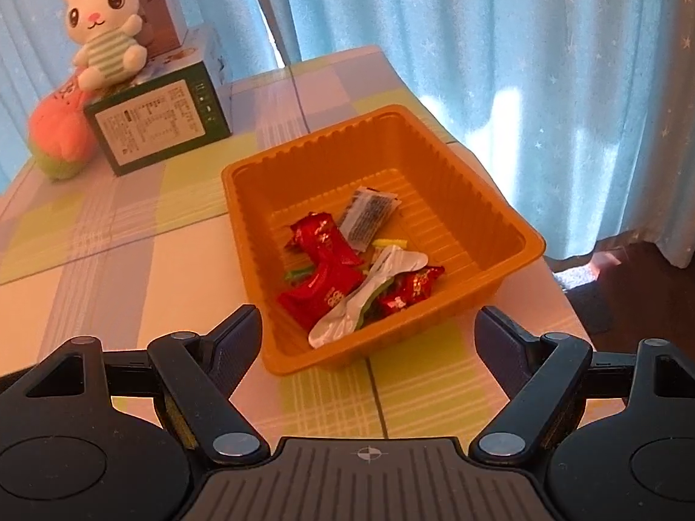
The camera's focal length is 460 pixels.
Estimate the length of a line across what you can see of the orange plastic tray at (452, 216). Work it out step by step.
Physical size ≈ 21.3 cm
Opposite edges: (244, 279), (492, 187)
Size in pixels = √((492 - 244)² + (279 - 187)²) = 265 px
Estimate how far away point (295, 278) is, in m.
0.400
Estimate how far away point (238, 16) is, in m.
0.780
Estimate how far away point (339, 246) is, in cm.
39.1
